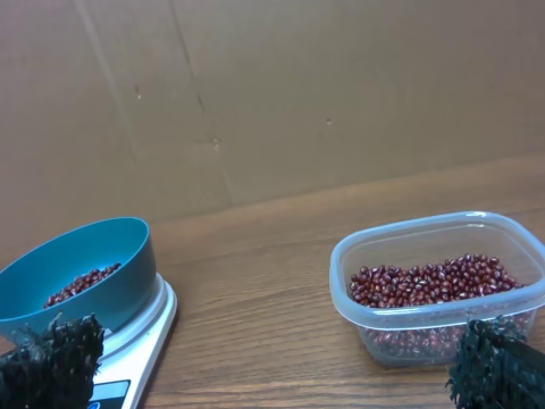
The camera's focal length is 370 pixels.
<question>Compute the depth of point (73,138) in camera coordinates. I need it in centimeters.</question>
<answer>64.1 centimeters</answer>
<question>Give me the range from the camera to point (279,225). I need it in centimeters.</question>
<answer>55.4 centimeters</answer>
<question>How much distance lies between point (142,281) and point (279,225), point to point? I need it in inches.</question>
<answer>9.4 inches</answer>
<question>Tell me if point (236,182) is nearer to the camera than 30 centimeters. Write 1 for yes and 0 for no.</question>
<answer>0</answer>
